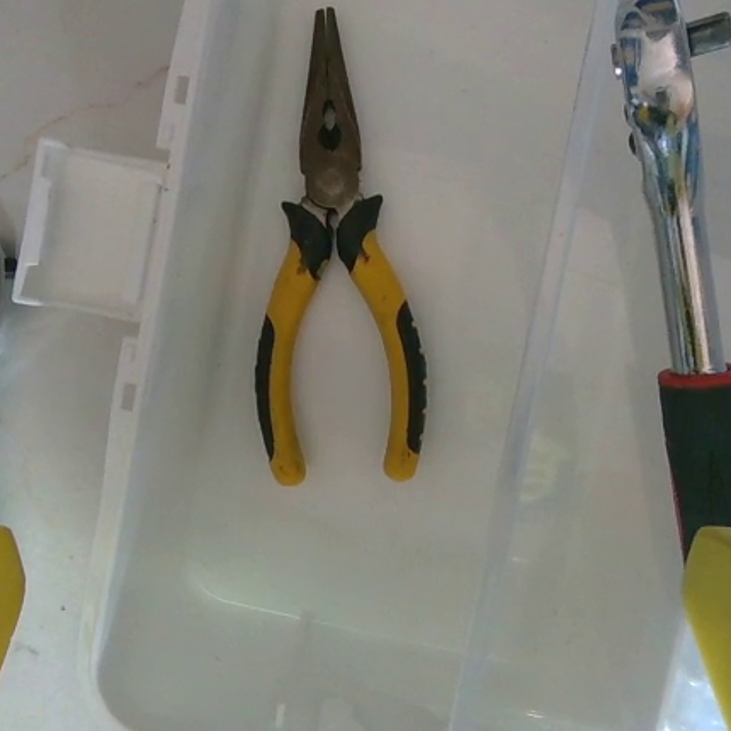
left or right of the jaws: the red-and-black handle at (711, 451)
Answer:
right
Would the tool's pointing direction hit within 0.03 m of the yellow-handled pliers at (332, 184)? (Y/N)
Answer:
Y
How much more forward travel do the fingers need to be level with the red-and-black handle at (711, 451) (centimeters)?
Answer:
4.9 cm
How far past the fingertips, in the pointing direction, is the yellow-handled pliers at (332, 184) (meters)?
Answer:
0.153 m
